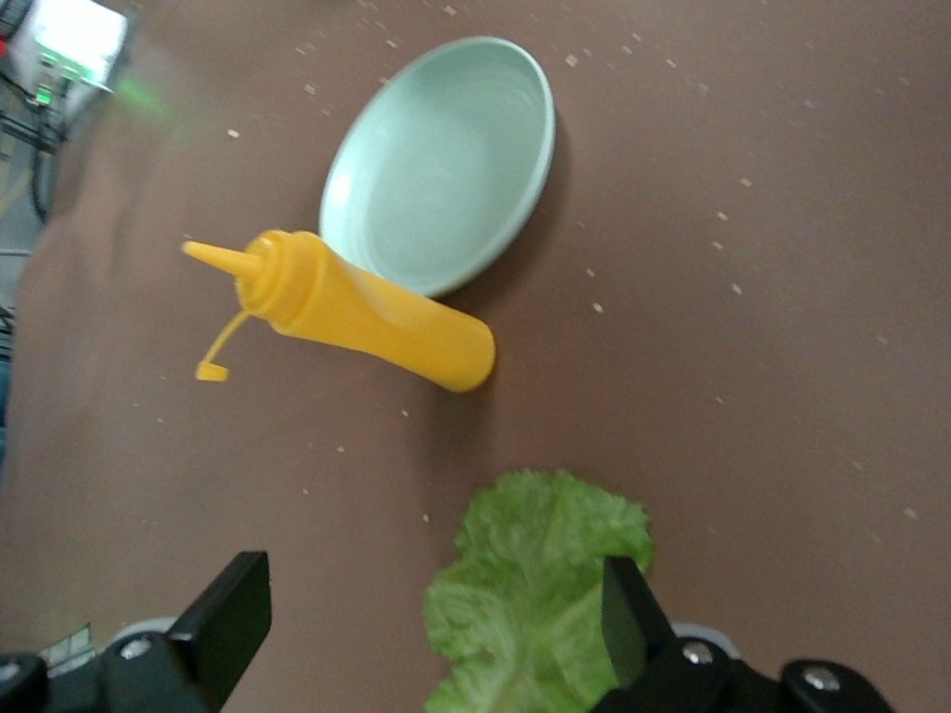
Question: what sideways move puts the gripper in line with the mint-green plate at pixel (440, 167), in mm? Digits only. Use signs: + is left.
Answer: +15

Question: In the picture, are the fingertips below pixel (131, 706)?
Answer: no

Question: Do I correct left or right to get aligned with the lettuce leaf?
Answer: right

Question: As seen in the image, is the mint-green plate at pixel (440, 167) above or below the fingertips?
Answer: above

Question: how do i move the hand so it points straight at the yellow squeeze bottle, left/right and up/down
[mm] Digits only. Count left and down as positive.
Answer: (+63, -82)

